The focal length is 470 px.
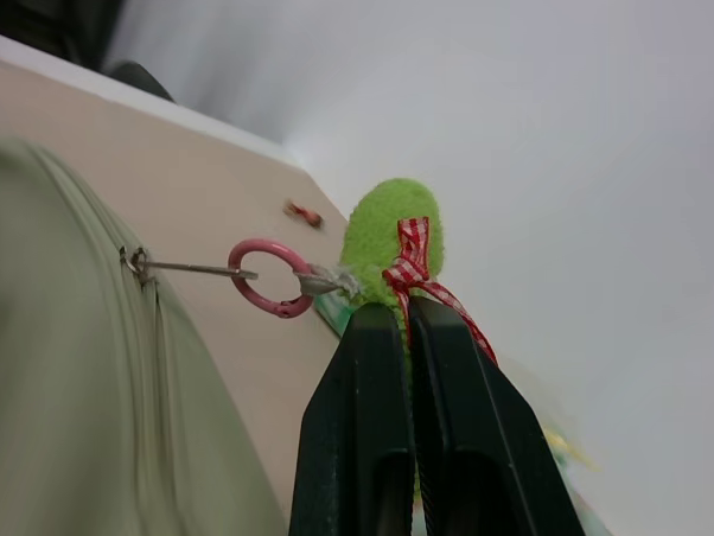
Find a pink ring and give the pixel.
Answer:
[267, 279]

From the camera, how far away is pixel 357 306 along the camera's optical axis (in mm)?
104

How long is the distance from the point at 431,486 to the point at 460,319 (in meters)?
0.03

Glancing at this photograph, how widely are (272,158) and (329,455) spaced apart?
880mm

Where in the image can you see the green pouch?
[85,382]

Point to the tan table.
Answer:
(182, 173)

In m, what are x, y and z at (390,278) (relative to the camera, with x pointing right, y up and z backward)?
(0.007, -0.002, -0.099)

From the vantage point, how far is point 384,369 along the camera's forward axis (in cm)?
7.0

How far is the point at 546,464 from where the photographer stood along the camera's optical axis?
61 mm

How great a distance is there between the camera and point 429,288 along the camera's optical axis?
99 millimetres

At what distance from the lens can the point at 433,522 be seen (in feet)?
0.22

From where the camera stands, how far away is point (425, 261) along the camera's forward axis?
0.339 feet

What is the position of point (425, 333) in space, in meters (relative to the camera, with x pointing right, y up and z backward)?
(0.011, -0.011, -0.079)

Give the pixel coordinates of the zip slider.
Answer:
(133, 261)

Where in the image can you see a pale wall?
(547, 121)

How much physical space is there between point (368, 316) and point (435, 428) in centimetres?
2.5

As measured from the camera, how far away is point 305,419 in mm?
70

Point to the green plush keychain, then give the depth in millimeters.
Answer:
[388, 234], 108 millimeters

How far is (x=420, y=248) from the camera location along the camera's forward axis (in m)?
0.10
